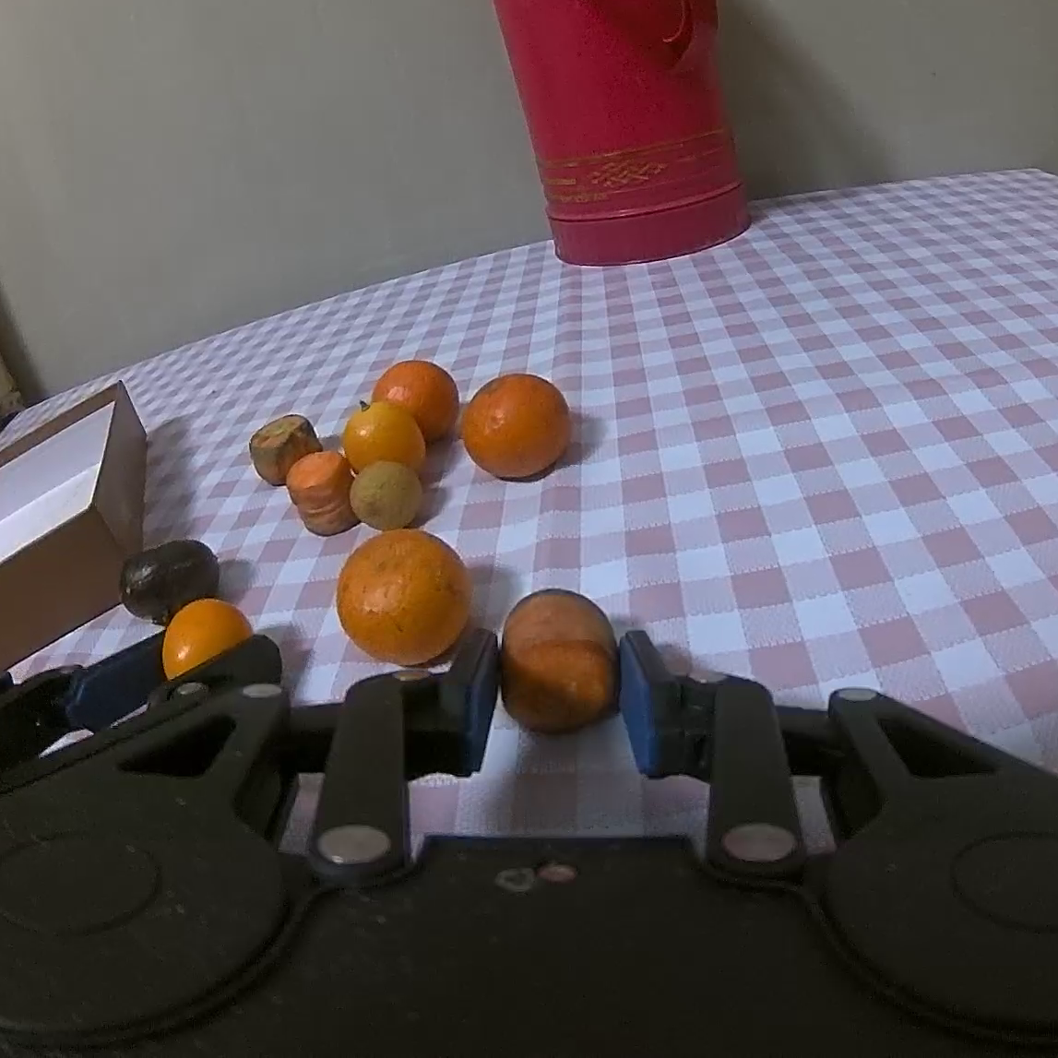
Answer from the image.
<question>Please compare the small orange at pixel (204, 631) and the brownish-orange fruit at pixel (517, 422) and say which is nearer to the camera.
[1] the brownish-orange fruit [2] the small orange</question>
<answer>[2]</answer>
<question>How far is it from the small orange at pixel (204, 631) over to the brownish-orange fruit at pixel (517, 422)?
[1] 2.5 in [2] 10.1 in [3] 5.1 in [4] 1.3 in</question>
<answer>[3]</answer>
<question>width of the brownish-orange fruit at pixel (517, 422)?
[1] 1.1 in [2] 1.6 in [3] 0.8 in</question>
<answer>[2]</answer>
